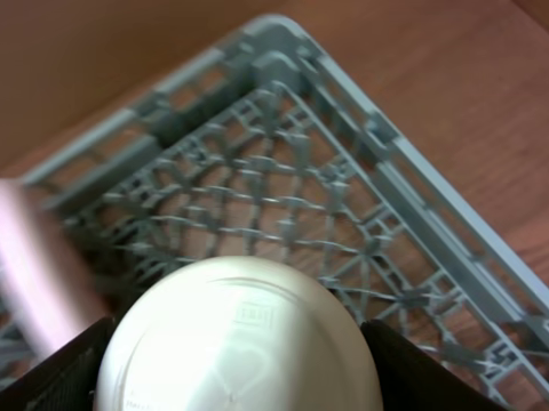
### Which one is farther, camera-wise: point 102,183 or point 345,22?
Ranking point 102,183 and point 345,22 by depth, the farther comes out as point 345,22.

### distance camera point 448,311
The scene depth at point 448,311 is 13.3 inches.

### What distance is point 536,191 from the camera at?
The camera sees point 536,191 at a depth of 14.8 inches.

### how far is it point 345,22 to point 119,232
Measured in 3D, the distance from point 345,22 to point 119,232 is 13.9 inches.

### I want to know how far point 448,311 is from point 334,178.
A string stretched from point 448,311 to point 334,178 would measure 6.2 inches.

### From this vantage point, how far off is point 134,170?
The estimated depth of point 134,170 from the camera is 15.0 inches.

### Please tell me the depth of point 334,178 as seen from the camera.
Looking through the camera, point 334,178 is about 14.9 inches away.

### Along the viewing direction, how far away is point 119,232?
Measured from the camera, point 119,232 is 14.9 inches away.

